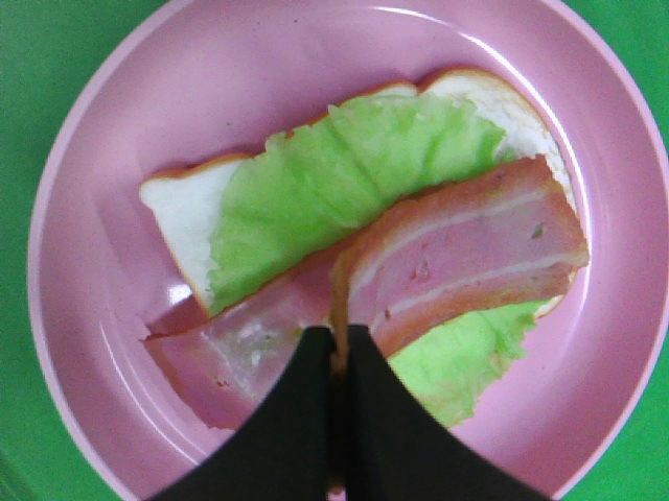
closest to lens, the spot at (556, 338) or the spot at (348, 256) = spot at (348, 256)
the spot at (393, 203) depth (mm) = 164
the spot at (620, 377) or the spot at (140, 129) farther away = spot at (620, 377)
the spot at (434, 306) distance from viewpoint (mm) = 162
depth at the spot at (194, 391) (mm) = 172
Distance (the spot at (434, 306), the spot at (140, 129)) (mm) = 107
